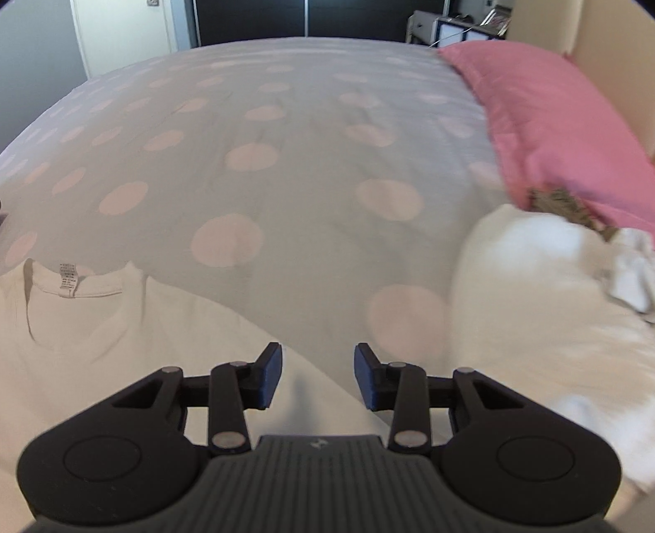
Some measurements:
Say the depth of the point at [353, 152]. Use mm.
About 396 millimeters.
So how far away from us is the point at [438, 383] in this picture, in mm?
About 88 millimeters.
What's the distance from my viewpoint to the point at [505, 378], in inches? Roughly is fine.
About 6 inches.
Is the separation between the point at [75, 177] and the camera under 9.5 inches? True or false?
False.
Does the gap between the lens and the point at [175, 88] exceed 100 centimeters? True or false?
False.
